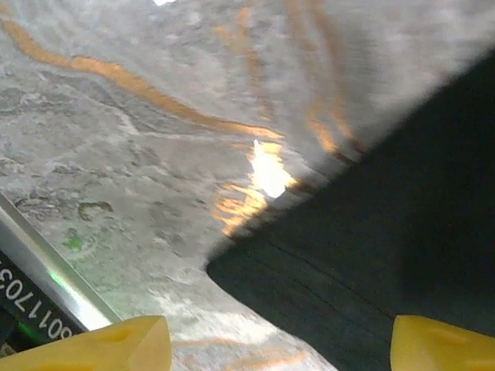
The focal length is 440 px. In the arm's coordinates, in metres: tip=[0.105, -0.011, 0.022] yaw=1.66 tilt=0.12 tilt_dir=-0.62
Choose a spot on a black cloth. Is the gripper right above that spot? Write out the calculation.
Black cloth: pixel (478, 223)
Where the gripper would land: (284, 285)
Gap right in the picture ≈ 0.041 m
Gap up in the picture ≈ 0.022 m
Picture right, in the arm's axes = (cos(yaw), sin(yaw)) = (cos(1.66), sin(1.66)) = (-0.089, 0.996)
Picture up, in the arm's axes = (-sin(yaw), cos(yaw)) = (-0.996, -0.089)
Move = gap right * picture right + gap up * picture up = 0.041 * (-0.089, 0.996) + 0.022 * (-0.996, -0.089) = (-0.026, 0.039) m
Goal = tip + move = (0.105, -0.011) + (-0.026, 0.039) = (0.079, 0.028) m
Distance to move = sqrt((-0.026)^2 + 0.039^2) = 0.047 m
Lined up (within 0.02 m)? 0.047 >= 0.02, so no
